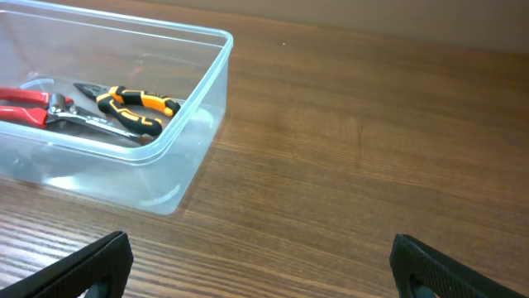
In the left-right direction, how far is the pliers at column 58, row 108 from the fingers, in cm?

23.3 cm left.

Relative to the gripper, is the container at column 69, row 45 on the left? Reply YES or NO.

YES.

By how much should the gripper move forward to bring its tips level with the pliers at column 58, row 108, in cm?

21.9 cm.

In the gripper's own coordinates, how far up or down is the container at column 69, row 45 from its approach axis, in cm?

5.0 cm up.

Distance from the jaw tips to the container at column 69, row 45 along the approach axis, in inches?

11.2 in.

